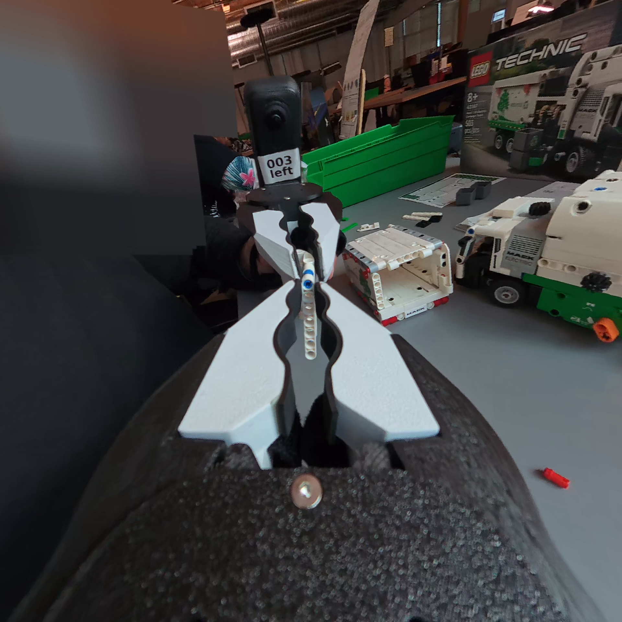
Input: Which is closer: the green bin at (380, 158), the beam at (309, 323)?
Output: The beam
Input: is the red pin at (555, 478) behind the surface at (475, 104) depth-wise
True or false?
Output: False
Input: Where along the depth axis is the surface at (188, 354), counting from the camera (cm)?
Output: About 31.5 cm
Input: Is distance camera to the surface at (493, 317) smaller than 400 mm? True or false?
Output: True
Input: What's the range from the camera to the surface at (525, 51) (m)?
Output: About 0.373 m
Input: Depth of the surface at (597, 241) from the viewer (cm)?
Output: About 16.4 cm
